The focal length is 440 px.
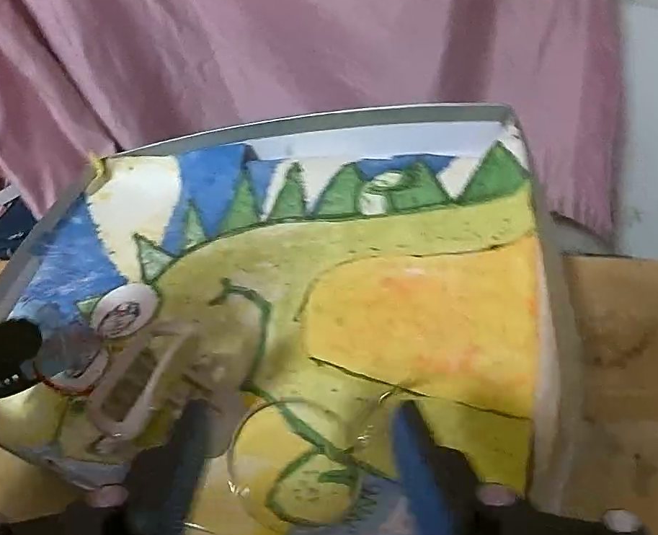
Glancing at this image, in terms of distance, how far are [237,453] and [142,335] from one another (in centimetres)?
7.0

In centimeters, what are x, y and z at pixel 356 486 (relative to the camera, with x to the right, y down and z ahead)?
(1.1, 7.7, 14.3)

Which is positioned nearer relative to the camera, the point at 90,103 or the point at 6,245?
the point at 90,103

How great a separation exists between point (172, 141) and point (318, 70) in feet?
1.462

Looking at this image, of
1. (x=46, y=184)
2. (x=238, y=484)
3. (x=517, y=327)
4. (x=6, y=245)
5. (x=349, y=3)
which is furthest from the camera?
(x=6, y=245)

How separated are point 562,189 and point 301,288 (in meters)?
0.651

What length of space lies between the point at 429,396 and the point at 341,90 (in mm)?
651

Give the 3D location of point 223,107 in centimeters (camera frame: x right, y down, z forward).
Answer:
(-20.1, -31.7, 81.2)

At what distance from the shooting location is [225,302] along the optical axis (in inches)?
9.23

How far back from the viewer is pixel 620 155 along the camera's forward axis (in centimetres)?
68.5

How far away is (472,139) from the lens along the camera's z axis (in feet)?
0.832

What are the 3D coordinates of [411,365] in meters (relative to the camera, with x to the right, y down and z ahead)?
(0.035, 0.041, 0.181)

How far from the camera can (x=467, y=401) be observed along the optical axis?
6.40 inches

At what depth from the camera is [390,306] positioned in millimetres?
206

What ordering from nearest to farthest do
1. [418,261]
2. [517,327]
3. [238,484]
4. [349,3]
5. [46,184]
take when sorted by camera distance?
[238,484] → [517,327] → [418,261] → [349,3] → [46,184]

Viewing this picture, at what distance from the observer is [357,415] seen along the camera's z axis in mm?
170

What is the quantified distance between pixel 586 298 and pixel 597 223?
62.7 cm

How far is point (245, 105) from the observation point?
0.803 m

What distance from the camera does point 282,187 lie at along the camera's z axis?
0.290 m

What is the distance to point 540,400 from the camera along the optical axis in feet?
0.486

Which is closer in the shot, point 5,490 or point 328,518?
point 328,518

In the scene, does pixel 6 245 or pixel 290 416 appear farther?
pixel 6 245

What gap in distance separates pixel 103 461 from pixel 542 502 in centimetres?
17.4
